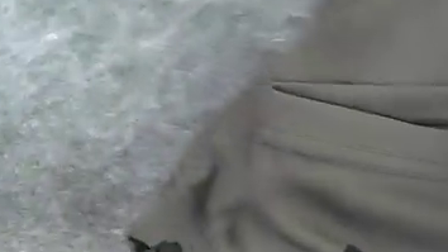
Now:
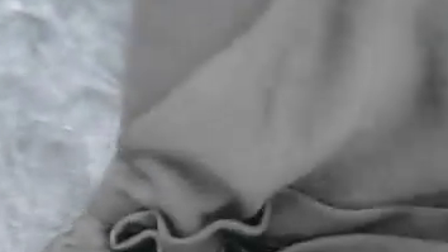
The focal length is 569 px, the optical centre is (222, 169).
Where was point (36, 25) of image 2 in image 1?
out of view
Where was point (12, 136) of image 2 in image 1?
[243, 45]
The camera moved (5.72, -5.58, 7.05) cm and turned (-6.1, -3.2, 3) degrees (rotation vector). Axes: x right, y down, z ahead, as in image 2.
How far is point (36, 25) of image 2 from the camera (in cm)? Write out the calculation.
Match in image 1: out of view, so can't triangulate
Estimated depth ≈ 10.5 cm
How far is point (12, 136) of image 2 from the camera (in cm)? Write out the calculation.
Match in image 1: (243, 45)
Lens distortion: small
Without the rotation = (243, 45) rotated by (6.1, 3.2, -3) degrees = (268, -23)
Disparity in x = 268 - 12 = 256 px
Pixels from centre = 268 - 222 = 46 px
Depth = (focal length * move right - pixels from centre * move ahead) / disparity = (569 * 5.72 - 46 * 7.05) / 256 = (3254.68 - 324.3) / 256 = 2930.38 / 256 = 11.4 cm
